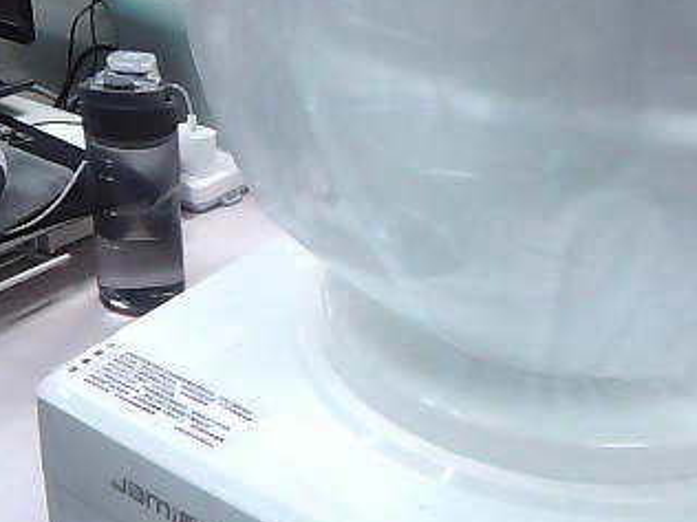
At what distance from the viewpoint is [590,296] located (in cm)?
28.5

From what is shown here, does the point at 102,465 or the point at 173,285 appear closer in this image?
the point at 102,465

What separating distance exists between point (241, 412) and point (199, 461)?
1.12 inches

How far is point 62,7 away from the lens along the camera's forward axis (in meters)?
1.111

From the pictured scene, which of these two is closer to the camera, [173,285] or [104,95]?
[104,95]

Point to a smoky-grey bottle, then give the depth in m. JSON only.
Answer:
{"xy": [133, 188], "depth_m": 0.768}

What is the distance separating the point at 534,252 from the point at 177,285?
23.06 inches

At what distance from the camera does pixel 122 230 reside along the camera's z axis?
78.5cm

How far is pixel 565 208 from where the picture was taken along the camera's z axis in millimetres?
266

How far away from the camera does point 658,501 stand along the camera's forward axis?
33.1 cm

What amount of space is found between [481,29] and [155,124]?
53.4cm

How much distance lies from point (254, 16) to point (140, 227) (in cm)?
50.1

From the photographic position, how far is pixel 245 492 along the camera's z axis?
0.333 metres

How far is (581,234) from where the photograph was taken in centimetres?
27.0

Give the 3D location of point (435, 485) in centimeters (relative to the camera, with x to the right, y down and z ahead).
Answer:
(2.9, 7.6, 33.6)

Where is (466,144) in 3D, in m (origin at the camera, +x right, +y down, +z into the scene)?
(0.031, -0.031, 0.264)

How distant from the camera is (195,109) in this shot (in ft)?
3.669

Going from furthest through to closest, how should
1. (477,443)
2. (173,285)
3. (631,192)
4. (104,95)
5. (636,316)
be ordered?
(173,285) → (104,95) → (477,443) → (636,316) → (631,192)
